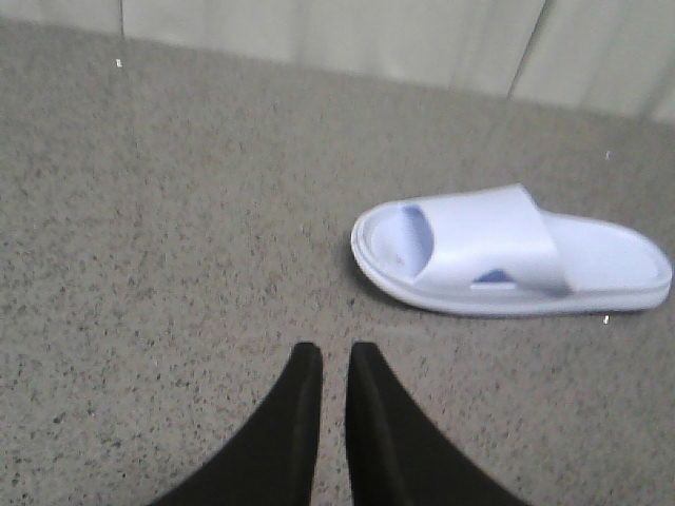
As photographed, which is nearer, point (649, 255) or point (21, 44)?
point (649, 255)

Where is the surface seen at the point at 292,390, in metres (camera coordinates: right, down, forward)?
(-0.008, 0.027, 0.089)

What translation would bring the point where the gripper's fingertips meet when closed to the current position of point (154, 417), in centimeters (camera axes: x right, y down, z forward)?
(-9.1, 6.0, 14.5)

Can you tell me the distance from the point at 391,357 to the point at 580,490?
119 mm

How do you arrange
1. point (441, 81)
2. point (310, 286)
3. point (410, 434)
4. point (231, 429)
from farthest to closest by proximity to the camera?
point (441, 81) → point (310, 286) → point (231, 429) → point (410, 434)

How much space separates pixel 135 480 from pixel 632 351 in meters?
0.313

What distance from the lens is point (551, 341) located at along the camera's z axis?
0.346m

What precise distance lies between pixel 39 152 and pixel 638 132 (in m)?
0.611

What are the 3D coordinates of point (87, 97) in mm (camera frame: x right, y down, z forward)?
(-213, -114, 445)

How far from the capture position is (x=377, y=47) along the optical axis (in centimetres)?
56.6

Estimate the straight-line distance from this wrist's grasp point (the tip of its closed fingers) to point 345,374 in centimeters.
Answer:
18.9

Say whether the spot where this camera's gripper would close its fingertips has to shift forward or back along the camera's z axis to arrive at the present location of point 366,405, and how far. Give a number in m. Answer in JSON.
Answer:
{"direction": "back", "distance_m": 0.029}

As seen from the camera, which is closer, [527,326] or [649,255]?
[527,326]

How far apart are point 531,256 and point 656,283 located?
0.376 feet

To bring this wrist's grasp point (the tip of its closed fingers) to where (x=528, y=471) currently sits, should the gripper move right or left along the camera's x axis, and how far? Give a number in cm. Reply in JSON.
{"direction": "right", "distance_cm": 10.2}

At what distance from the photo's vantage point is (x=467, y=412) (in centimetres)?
29.7

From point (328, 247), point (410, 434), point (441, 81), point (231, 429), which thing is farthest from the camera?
point (441, 81)

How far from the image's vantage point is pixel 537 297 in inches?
13.50

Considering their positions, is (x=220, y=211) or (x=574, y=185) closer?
(x=220, y=211)

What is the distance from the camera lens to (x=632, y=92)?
0.626 meters

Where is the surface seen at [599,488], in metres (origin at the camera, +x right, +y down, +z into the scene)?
(0.140, 0.137, 0.281)

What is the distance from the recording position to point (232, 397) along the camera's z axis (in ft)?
0.906

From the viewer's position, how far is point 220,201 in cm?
38.4

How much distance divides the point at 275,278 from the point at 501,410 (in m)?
0.158

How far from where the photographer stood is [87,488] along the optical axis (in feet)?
0.766

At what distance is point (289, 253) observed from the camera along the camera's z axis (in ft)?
1.182

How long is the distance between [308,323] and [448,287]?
91 mm
